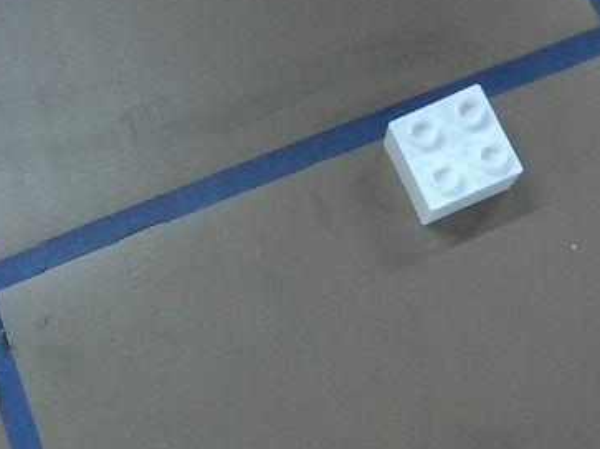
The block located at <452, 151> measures 3cm across.
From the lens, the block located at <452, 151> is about 24cm away.
